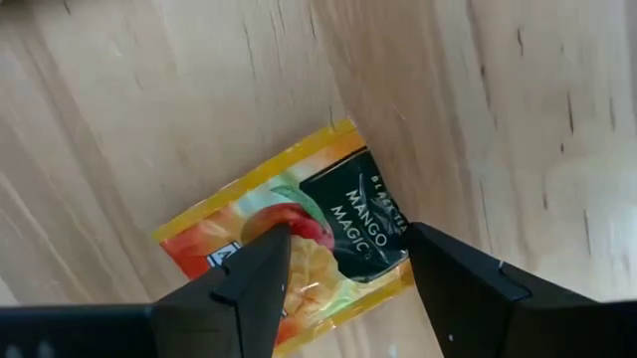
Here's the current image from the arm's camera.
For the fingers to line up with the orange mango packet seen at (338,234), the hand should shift 0.006m left.
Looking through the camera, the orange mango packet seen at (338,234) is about 0.102m away.
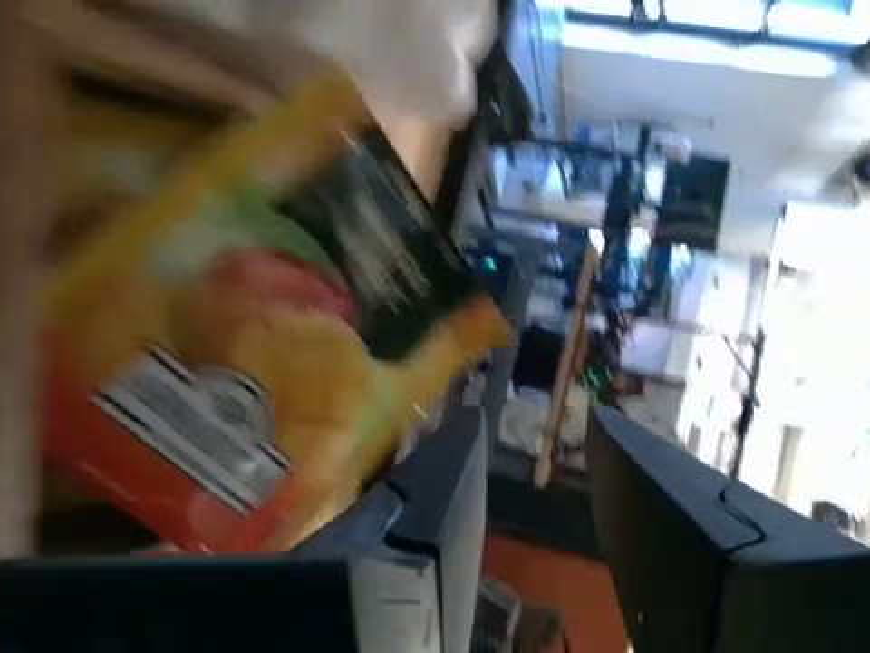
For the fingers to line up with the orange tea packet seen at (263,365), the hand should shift 0.053m left.
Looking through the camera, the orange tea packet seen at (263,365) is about 0.109m away.
